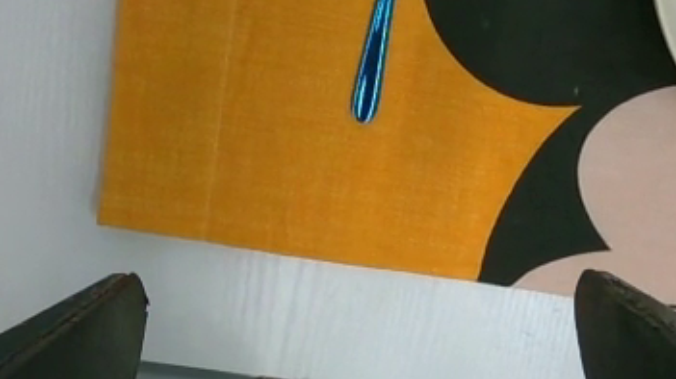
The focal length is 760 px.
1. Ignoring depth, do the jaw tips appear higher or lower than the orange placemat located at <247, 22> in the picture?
The jaw tips are lower in the picture.
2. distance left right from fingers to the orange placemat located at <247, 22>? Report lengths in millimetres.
I'd say 46 millimetres to the left.
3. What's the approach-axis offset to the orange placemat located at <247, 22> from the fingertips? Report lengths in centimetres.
Something like 17.3 centimetres.
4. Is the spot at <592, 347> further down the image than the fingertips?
Yes.
